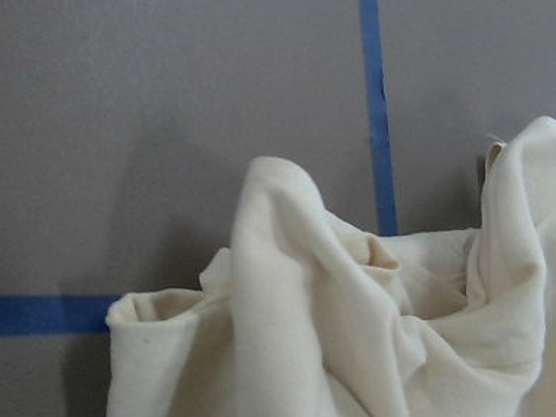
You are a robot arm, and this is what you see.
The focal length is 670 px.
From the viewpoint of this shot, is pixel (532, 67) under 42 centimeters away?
Yes.
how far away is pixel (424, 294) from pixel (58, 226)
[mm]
127 millimeters.
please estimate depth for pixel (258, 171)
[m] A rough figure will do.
0.18 meters.
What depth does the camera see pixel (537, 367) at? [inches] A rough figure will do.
9 inches.
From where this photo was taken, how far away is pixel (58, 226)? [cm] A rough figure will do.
18 centimeters.
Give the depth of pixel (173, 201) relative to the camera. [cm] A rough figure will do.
20 centimeters.
